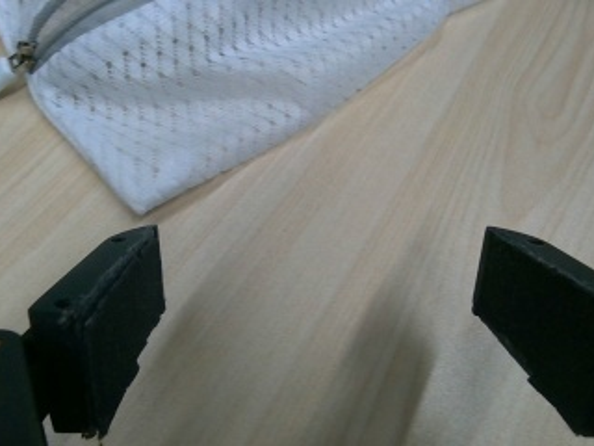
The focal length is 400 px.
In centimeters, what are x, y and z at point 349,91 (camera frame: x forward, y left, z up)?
(15.4, -2.0, 5.0)

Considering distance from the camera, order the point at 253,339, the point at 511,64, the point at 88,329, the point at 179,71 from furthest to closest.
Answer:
the point at 511,64 > the point at 179,71 > the point at 253,339 > the point at 88,329

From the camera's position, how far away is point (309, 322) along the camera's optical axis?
11.5 cm

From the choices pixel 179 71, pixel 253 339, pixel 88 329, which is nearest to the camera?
pixel 88 329

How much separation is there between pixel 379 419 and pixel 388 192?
0.069 m

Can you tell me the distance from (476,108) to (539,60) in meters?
0.045

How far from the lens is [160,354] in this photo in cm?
10.7

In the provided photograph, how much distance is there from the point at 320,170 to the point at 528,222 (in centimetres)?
7.2

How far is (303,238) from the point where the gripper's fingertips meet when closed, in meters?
0.013

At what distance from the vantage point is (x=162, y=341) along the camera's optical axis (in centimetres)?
10.8

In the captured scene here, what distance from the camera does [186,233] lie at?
12.3 centimetres

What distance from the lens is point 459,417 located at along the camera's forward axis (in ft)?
0.353

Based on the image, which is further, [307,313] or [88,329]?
[307,313]

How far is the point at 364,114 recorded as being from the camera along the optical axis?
0.150 m

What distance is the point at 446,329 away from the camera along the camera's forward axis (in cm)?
11.8

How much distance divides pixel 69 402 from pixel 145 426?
43 millimetres

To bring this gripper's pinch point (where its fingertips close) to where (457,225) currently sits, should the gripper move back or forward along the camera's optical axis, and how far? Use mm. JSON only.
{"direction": "forward", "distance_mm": 19}

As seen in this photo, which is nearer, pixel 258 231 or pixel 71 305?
pixel 71 305

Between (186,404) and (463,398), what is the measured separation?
74mm

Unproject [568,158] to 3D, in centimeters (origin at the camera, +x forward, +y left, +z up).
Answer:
(15.1, -10.0, 2.4)

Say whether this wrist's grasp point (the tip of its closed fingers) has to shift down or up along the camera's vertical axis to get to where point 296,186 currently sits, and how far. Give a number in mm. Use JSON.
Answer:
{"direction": "up", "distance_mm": 19}

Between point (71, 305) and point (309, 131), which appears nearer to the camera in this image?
point (71, 305)

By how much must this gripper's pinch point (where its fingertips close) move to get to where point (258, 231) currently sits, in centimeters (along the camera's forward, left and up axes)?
(1.2, 1.8, 0.5)

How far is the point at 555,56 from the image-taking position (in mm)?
175

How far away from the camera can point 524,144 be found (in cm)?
15.1

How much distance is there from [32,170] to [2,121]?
24 millimetres

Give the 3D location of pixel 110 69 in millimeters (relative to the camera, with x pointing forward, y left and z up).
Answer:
(132, 62, 51)
